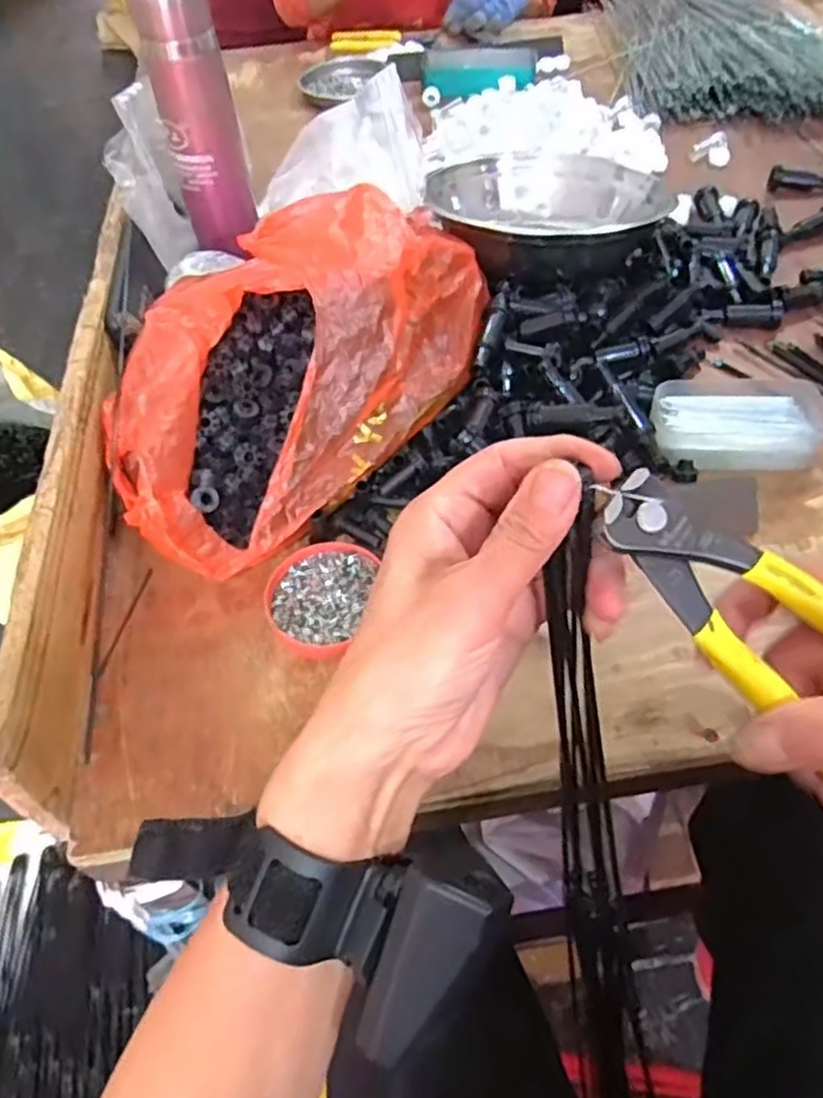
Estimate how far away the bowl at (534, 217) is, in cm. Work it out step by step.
Endpoints: (426, 204), (675, 198)
Physical span ~ 23.2 cm
Span in pixels = sqrt((675 - 426)**2 + (204 - 198)**2) = 249 px
Focal length ~ 730 px
Depth = focal length * physical span / span in pixels = 730 * 23.2 / 249 = 68.0 cm
